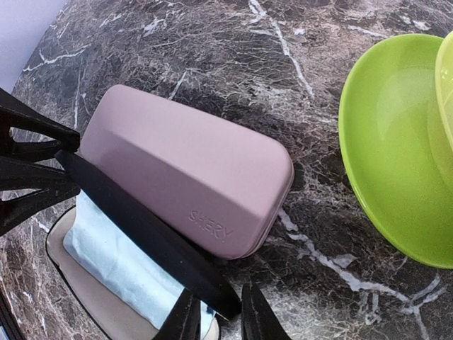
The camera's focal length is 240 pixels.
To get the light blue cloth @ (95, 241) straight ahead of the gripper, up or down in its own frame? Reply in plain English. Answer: For pointing at the light blue cloth @ (95, 241), the required vertical shift in gripper coordinates is down.
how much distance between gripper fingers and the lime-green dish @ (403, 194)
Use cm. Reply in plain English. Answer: From the fingertips, the distance to the lime-green dish @ (403, 194) comes to 11.4cm.
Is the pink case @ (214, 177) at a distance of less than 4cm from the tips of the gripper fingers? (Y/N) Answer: N.
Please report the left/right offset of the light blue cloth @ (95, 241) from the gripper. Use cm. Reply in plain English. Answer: Centering the tool tip on the light blue cloth @ (95, 241) calls for a sideways translation of 9.3cm left.
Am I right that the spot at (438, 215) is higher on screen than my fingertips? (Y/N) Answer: Y.
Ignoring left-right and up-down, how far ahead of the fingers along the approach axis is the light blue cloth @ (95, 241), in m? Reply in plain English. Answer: Measured along the approach axis, the fingertips are short of the light blue cloth @ (95, 241) by 0.058m.
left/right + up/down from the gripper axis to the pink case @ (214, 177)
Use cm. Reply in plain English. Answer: In the tool frame, pointing the fingers straight at the pink case @ (214, 177) calls for a shift of 0.3cm left and 2.8cm up.
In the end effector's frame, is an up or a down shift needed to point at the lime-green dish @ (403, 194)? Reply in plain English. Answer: In gripper coordinates, the vertical direction toward the lime-green dish @ (403, 194) is up.
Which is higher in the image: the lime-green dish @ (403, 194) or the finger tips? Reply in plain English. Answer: In the image, the lime-green dish @ (403, 194) appears higher than the finger tips.
